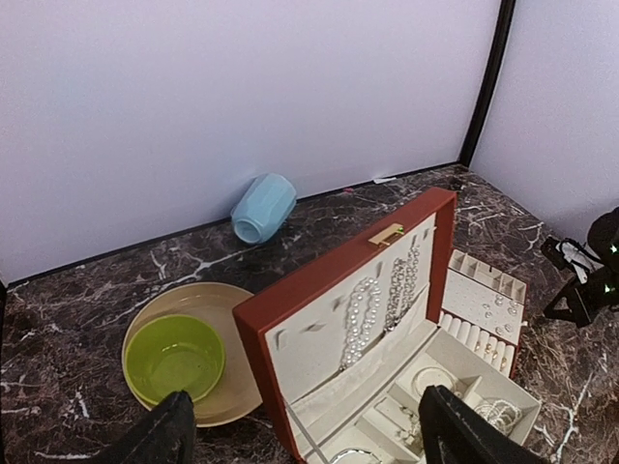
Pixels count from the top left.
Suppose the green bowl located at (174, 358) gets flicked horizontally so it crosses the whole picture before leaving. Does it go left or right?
right

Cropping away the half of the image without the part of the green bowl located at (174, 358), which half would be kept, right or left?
left

